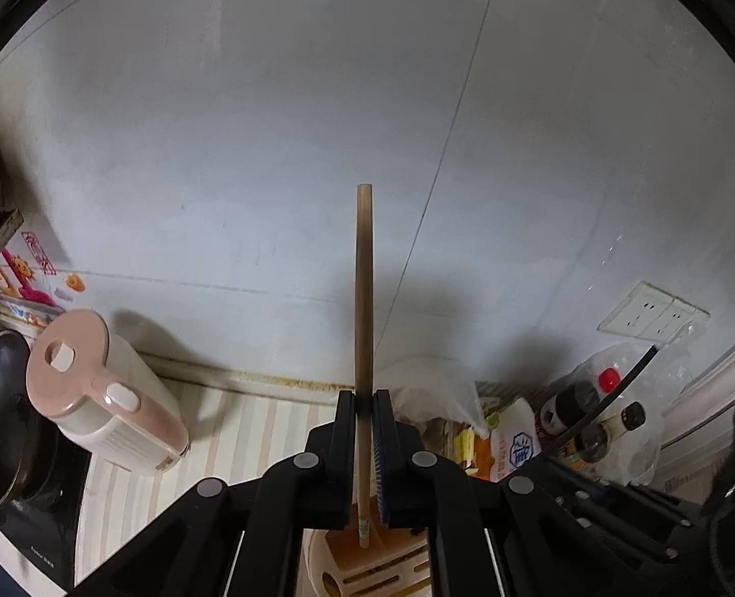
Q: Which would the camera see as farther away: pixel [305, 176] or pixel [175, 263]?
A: I think pixel [175, 263].
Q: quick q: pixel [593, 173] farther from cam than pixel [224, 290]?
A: nope
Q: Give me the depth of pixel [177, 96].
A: 138 mm, roughly.
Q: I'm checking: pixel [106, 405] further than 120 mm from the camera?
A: yep
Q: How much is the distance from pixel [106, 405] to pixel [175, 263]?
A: Looks like 149 mm.
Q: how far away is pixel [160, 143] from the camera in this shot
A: That's 162 mm.
